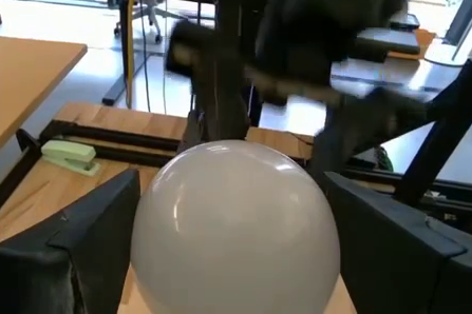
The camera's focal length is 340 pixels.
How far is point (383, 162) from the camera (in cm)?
70.2
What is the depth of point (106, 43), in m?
2.552
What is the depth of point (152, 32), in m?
2.766
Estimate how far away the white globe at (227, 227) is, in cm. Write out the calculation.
True span ≈ 5.3 cm
Edge pixels: (134, 227), (336, 227)
Span in the image = 336 - 134 = 202 px
Distance = focal length * true span / span in the image = 340 * 5.3 / 202 = 8.9 cm
